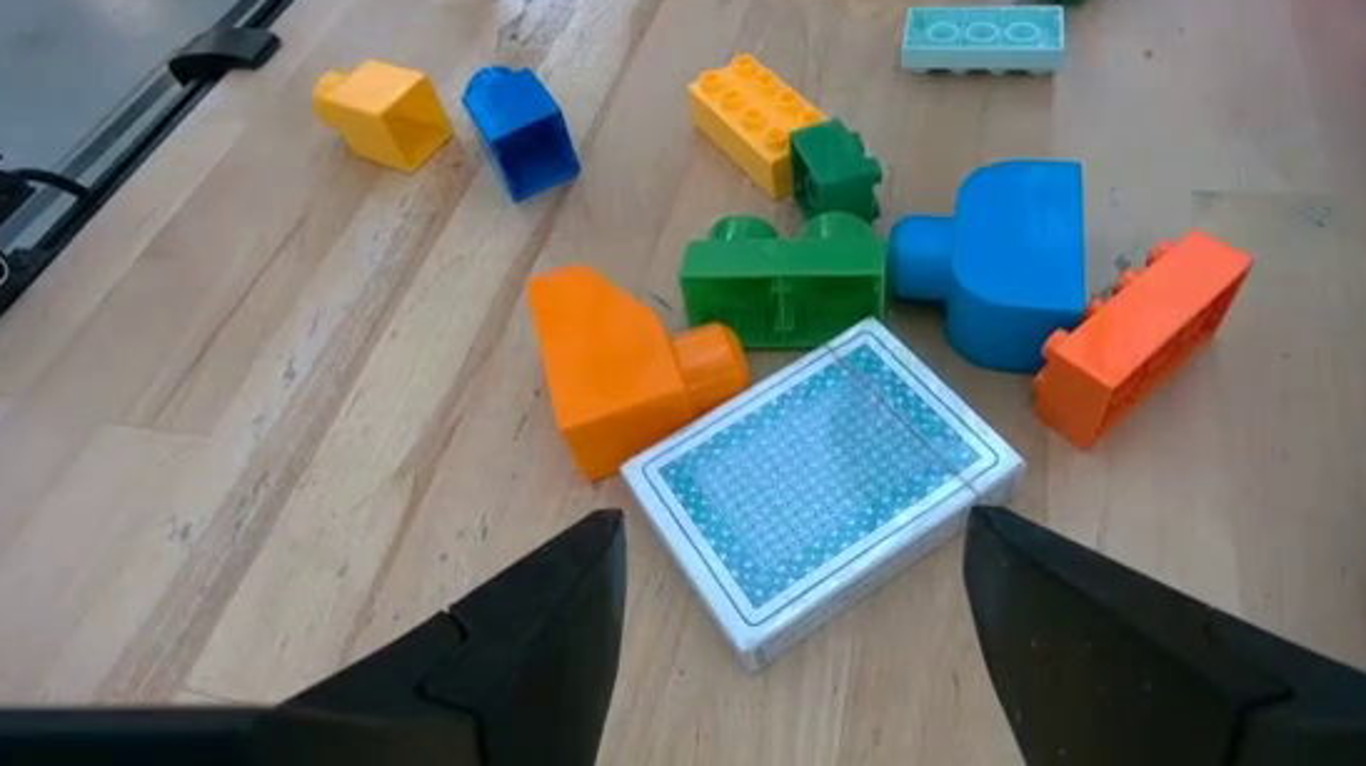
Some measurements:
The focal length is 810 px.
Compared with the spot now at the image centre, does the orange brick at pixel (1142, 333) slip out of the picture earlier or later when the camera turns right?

later

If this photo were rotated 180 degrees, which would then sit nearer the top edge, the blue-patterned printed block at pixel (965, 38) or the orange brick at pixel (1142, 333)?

the orange brick

